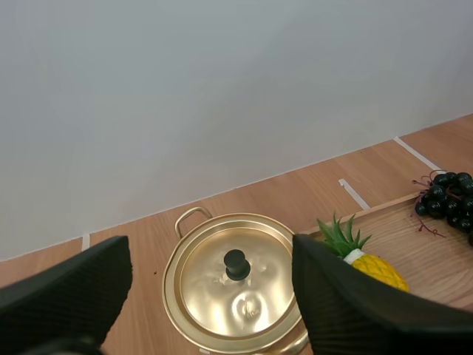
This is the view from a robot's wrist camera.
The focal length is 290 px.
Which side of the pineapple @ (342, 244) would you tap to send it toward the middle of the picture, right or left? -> right
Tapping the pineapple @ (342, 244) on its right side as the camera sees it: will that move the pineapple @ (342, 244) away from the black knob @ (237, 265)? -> no
